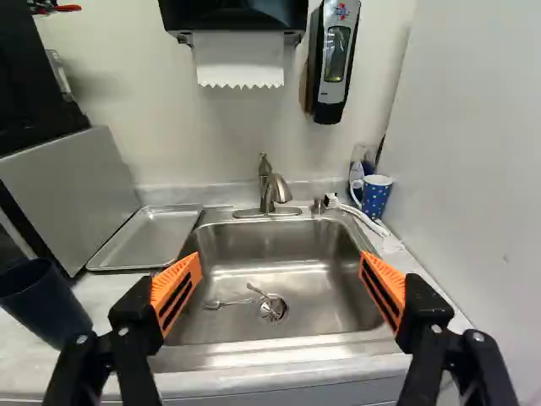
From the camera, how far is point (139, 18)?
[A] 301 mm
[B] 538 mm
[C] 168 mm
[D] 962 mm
B

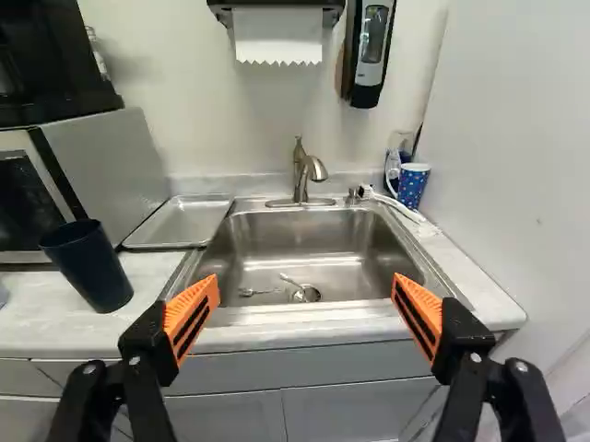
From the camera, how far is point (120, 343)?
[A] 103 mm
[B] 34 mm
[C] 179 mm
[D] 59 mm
A

